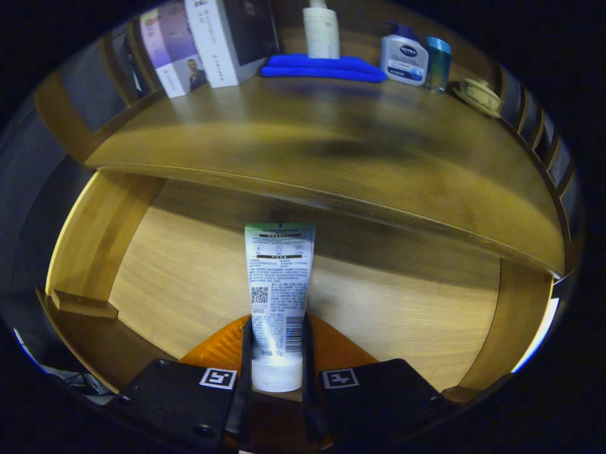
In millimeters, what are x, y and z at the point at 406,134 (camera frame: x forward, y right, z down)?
(109, 69, -69)

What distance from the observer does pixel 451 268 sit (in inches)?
7.31

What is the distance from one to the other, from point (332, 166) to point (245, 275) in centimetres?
14.4

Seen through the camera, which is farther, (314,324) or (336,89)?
(336,89)

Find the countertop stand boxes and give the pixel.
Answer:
(208, 44)

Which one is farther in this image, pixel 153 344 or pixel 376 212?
pixel 153 344

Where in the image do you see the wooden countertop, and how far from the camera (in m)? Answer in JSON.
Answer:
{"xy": [328, 145], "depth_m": 0.101}

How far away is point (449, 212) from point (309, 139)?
8.3 centimetres

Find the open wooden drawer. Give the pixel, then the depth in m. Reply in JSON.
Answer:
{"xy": [177, 277], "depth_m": 0.183}

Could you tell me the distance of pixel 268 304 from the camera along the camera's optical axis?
0.114 metres

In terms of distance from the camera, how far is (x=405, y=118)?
121 mm

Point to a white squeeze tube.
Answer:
[279, 284]

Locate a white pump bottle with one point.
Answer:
[403, 57]

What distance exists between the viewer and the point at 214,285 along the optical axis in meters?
0.181

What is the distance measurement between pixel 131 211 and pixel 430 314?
36.7 cm

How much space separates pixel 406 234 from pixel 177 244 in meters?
0.254

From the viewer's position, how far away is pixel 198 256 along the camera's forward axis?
0.639 feet

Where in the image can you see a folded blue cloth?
(324, 66)

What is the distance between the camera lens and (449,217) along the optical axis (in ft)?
0.259

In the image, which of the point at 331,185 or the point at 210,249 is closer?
the point at 331,185

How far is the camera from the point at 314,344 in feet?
0.297

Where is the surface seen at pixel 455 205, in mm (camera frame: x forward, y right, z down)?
(82, 77, -13)

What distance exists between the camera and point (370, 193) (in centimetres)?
8.5
